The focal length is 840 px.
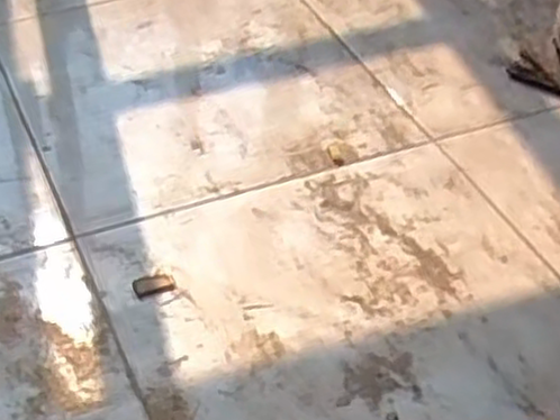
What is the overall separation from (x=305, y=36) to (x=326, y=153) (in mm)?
223

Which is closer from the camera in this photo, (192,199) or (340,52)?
(192,199)

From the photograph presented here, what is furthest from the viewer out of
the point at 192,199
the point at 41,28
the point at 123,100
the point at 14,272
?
the point at 41,28

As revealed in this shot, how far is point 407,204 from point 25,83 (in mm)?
454

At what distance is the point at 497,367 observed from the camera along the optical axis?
72.4 cm

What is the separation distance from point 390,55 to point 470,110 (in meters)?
0.12

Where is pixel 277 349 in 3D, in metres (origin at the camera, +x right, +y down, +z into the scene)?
(-0.002, 0.119, 0.714)

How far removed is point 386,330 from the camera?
29.17 inches

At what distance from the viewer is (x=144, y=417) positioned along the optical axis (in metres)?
0.65

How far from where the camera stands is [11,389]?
0.66m

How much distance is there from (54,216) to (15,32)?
0.35 meters

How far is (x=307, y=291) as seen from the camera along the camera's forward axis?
76.5 centimetres

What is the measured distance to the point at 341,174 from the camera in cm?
88.0

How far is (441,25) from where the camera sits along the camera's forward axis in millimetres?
1097

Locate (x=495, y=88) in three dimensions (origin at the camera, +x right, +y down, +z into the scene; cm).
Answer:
(24.0, -13.6, 101.3)

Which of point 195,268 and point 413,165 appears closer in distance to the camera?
point 195,268

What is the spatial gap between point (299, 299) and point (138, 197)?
0.654 feet

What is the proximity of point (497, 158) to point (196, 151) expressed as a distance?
0.31m

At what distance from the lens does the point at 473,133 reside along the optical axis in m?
0.95

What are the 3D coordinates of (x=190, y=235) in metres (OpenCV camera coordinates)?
(-0.086, 0.024, 0.800)

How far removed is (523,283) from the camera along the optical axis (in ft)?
2.62

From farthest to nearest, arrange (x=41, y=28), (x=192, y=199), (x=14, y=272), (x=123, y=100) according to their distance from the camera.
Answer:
(x=41, y=28), (x=123, y=100), (x=192, y=199), (x=14, y=272)

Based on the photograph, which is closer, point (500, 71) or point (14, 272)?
point (14, 272)
